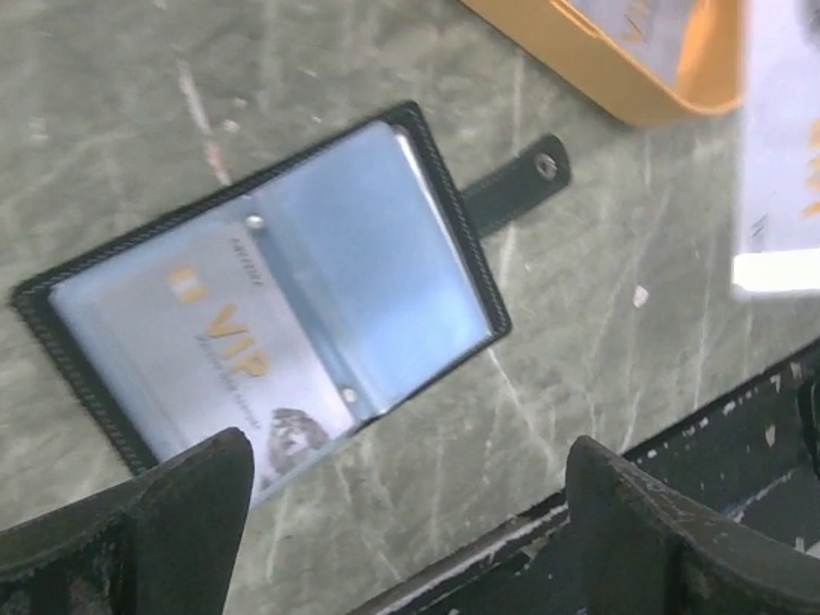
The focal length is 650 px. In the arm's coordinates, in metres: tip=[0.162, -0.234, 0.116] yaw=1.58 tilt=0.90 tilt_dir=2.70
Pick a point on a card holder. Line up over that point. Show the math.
Card holder: pixel (273, 312)
Where the gripper would land: (287, 388)
Error right in the picture ≈ -0.005 m
Error up in the picture ≈ 0.027 m
Picture right, in the arm's axes = (cos(yaw), sin(yaw)) = (cos(1.58), sin(1.58)) = (-0.009, 1.000)
Picture up, in the arm's axes = (-sin(yaw), cos(yaw)) = (-1.000, -0.009)
Move = error right × picture right + error up × picture up = -0.005 × (-0.009, 1.000) + 0.027 × (-1.000, -0.009) = (-0.027, -0.005) m
Goal = tip + move = (0.162, -0.234) + (-0.027, -0.005) = (0.135, -0.239) m
Length of the move = √((-0.027)² + (-0.005)²) = 0.027 m
Already lined up (within 0.02 m)? 0.027 ≥ 0.02, so no
